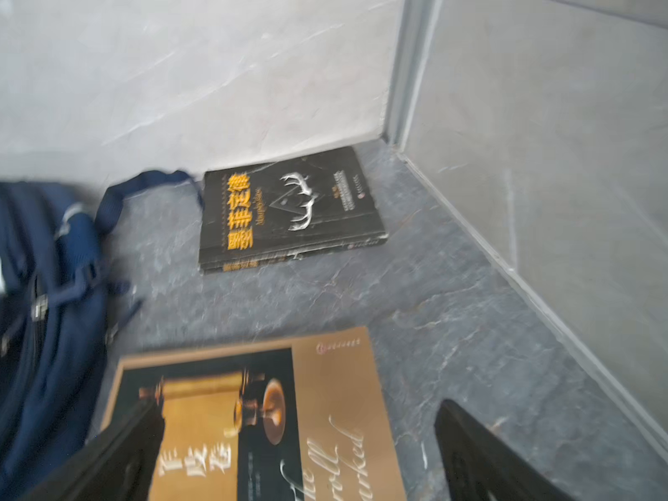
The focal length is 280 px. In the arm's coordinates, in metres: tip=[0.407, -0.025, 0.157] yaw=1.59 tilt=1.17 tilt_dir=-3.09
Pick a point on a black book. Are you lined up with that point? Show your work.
Black book: pixel (288, 209)
Where the gripper would land, going straight down: (311, 457)
Gap right in the picture: about -0.020 m
Gap up in the picture: about 0.226 m
Picture right, in the arm's axes = (cos(yaw), sin(yaw)) = (cos(1.59), sin(1.59)) = (-0.019, 1.000)
Picture up, in the arm's axes = (-sin(yaw), cos(yaw)) = (-1.000, -0.019)
Move = gap right * picture right + gap up * picture up = -0.020 * (-0.019, 1.000) + 0.226 * (-1.000, -0.019) = (-0.226, -0.024) m
Goal = tip + move = (0.407, -0.025) + (-0.226, -0.024) = (0.181, -0.049) m
Length of the move = sqrt((-0.226)^2 + (-0.024)^2) = 0.227 m
Lined up (within 0.02 m)? 0.227 >= 0.02, so no
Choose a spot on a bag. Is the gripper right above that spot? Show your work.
Bag: pixel (10, 268)
Where the gripper would land, going straight down: (311, 457)
Gap right in the picture: about -0.294 m
Gap up in the picture: about 0.147 m
Picture right, in the arm's axes = (cos(yaw), sin(yaw)) = (cos(1.59), sin(1.59)) = (-0.019, 1.000)
Picture up, in the arm's axes = (-sin(yaw), cos(yaw)) = (-1.000, -0.019)
Move = gap right * picture right + gap up * picture up = -0.294 * (-0.019, 1.000) + 0.147 * (-1.000, -0.019) = (-0.141, -0.297) m
Goal = tip + move = (0.407, -0.025) + (-0.141, -0.297) = (0.266, -0.322) m
Length of the move = sqrt((-0.141)^2 + (-0.297)^2) = 0.329 m
Lined up (within 0.02 m)? 0.329 >= 0.02, so no
